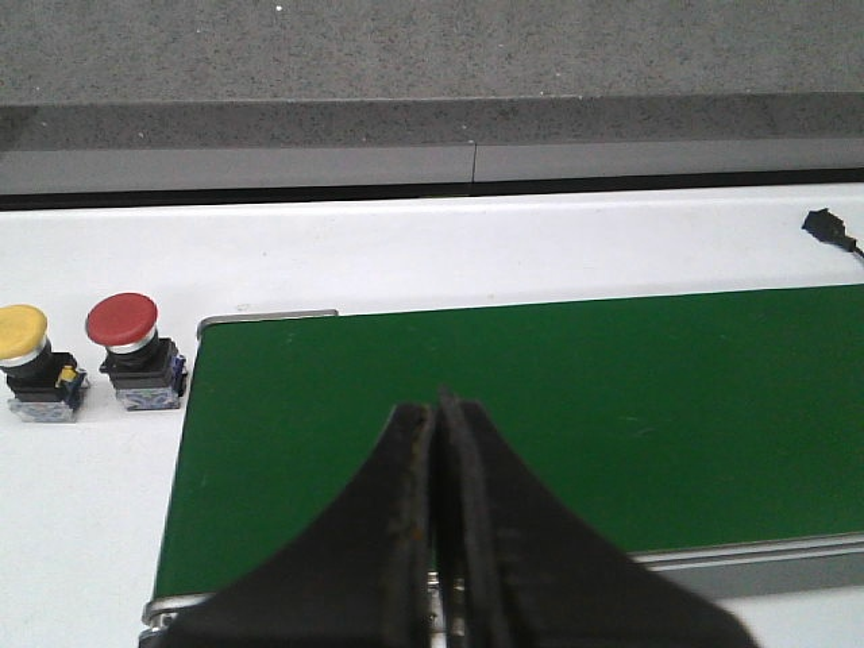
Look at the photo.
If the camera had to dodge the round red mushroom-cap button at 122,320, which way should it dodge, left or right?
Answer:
right
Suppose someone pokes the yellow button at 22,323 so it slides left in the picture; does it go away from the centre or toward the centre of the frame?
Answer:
away from the centre
